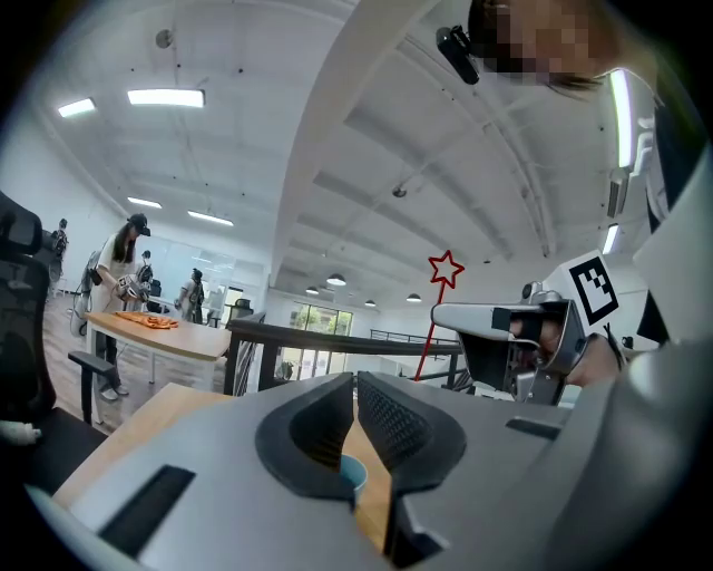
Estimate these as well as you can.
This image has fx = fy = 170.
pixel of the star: (445, 268)
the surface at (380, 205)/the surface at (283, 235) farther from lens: the surface at (380, 205)
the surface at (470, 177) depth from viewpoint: 237 centimeters
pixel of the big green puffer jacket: can't see any big green puffer jacket
